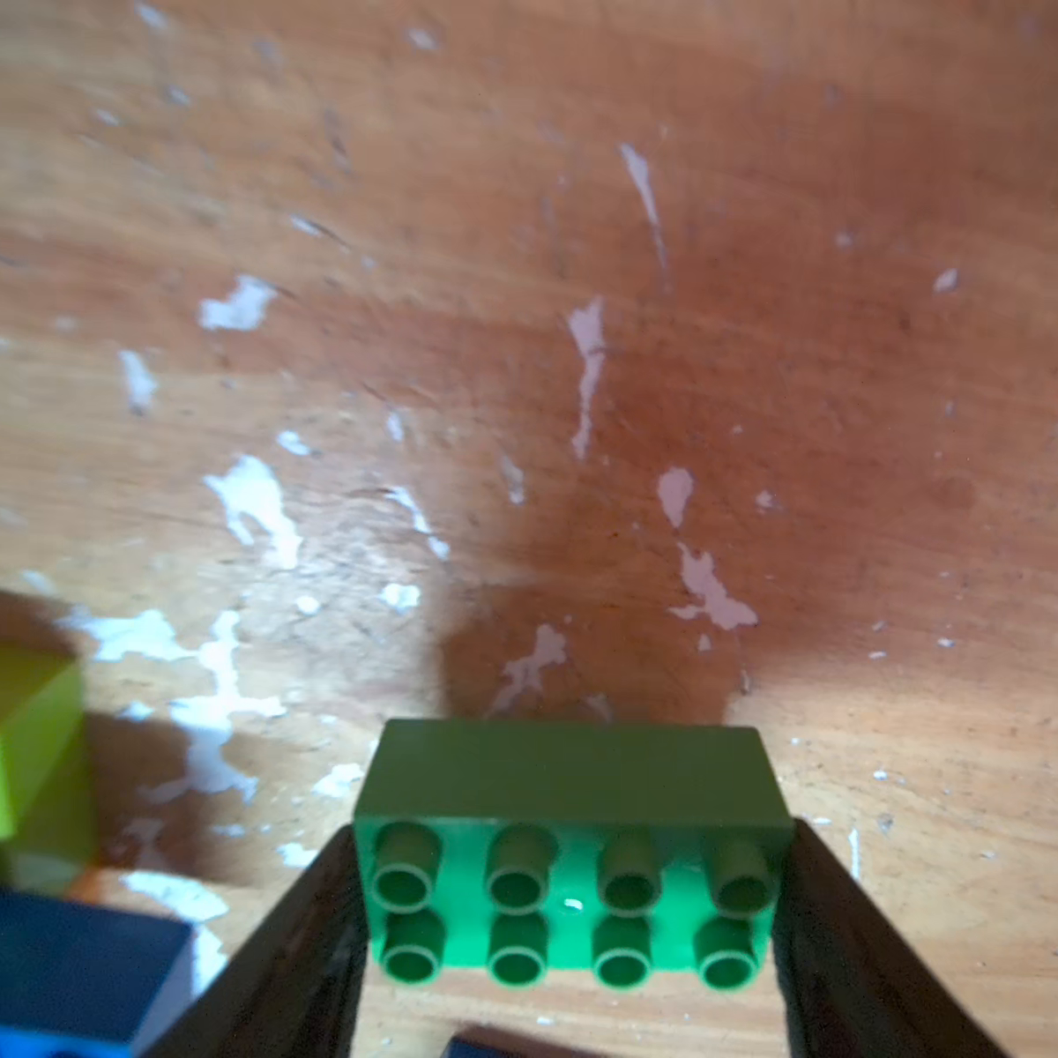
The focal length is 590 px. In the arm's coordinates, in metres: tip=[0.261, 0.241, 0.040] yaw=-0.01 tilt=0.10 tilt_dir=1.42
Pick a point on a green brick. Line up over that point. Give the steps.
Green brick: pixel (576, 824)
Where the gripper would land: (579, 855)
Offset right in the image ~ -0.001 m
Offset up in the image ~ 0.016 m
Image right, in the arm's axes = (cos(yaw), sin(yaw)) = (cos(-0.01), sin(-0.01)) = (1.000, -0.010)
Image up, in the arm's axes = (-sin(yaw), cos(yaw)) = (0.010, 1.000)
Move = offset right * image right + offset up * image up = -0.001 * (1.000, -0.010) + 0.016 * (0.010, 1.000) = (-0.001, 0.016) m
Goal = tip + move = (0.261, 0.241) + (-0.001, 0.016) = (0.260, 0.257) m
Length of the move = sqrt((-0.001)**2 + 0.016**2) = 0.016 m
Lined up before moving (within 0.02 m)? 0.016 < 0.02, so yes
